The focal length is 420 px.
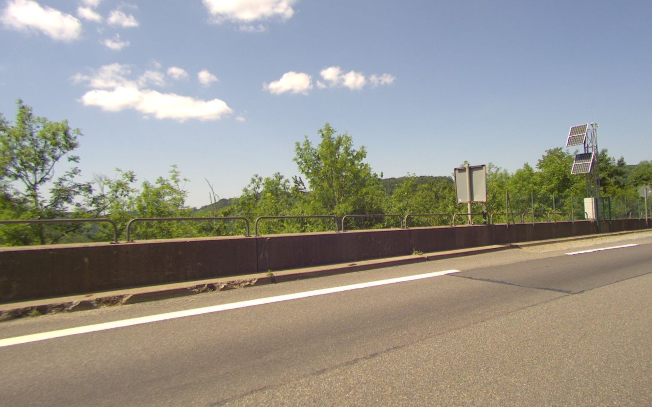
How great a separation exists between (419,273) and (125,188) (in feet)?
45.9

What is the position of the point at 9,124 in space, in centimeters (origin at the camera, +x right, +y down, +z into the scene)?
(-1287, -311, 1779)

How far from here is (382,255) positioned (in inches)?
439

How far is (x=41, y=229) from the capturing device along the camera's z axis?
58.9 feet

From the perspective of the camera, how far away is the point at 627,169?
165 ft

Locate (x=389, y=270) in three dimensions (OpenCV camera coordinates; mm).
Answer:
(1457, 1477, 9618)

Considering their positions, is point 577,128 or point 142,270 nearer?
point 142,270

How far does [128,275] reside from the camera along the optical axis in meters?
7.14

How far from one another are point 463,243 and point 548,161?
959 inches

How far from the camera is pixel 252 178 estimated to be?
27.3 metres

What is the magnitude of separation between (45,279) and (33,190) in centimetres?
1413

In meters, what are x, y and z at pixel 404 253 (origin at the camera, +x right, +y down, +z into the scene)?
(2.21, 1.36, 11.78)

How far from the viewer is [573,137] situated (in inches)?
977

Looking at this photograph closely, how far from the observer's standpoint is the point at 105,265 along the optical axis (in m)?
6.93

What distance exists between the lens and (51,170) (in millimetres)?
19189

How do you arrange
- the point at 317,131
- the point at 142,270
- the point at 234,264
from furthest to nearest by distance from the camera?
1. the point at 317,131
2. the point at 234,264
3. the point at 142,270

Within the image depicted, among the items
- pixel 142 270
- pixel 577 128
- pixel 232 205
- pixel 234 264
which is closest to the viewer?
pixel 142 270

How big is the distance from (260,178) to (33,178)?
1231 centimetres

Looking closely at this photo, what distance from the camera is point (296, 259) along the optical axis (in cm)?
934

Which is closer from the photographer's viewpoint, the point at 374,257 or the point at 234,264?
the point at 234,264

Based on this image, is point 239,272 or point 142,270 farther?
point 239,272

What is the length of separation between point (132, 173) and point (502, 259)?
1475 centimetres

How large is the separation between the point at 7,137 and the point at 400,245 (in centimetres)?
1544
